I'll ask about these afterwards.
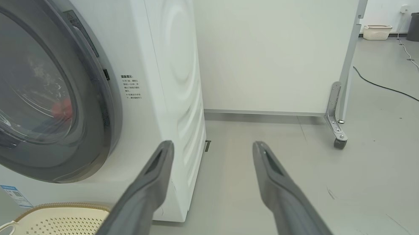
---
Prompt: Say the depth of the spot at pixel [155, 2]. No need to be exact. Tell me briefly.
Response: 36cm from the camera.

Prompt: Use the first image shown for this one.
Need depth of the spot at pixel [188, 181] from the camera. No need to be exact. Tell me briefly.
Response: Estimated at 61cm.

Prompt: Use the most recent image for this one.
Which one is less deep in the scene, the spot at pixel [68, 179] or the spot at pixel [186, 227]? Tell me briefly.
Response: It's the spot at pixel [68, 179].

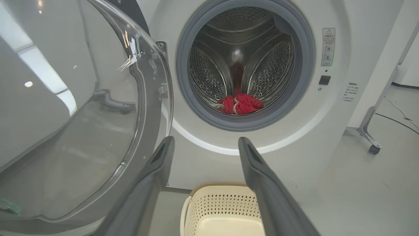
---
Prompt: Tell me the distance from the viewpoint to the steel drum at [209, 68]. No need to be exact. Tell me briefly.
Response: About 69cm from the camera.

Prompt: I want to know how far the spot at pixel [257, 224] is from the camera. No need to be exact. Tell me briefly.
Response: Depth: 49cm.

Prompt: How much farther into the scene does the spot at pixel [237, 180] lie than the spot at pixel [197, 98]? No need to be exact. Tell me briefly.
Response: Looks like 8cm.

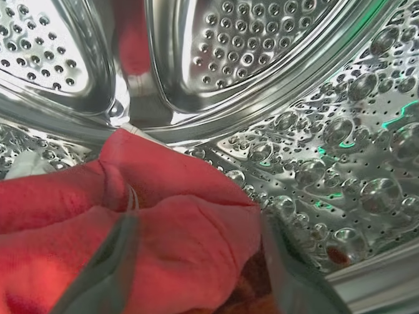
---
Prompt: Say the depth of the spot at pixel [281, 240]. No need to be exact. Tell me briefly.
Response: The spot at pixel [281, 240] sits about 9cm away.

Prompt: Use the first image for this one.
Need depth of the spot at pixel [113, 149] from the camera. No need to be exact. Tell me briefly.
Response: It's about 44cm away.

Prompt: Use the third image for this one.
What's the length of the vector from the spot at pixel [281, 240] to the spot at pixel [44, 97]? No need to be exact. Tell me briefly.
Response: Straight line: 32cm.

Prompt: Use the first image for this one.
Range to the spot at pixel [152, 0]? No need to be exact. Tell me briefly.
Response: 35cm from the camera.

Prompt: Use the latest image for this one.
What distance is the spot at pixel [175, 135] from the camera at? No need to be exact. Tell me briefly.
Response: Maybe 34cm.

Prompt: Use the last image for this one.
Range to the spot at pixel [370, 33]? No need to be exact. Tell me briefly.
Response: About 26cm.

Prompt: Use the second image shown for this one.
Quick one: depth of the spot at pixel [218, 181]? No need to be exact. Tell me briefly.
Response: About 54cm from the camera.

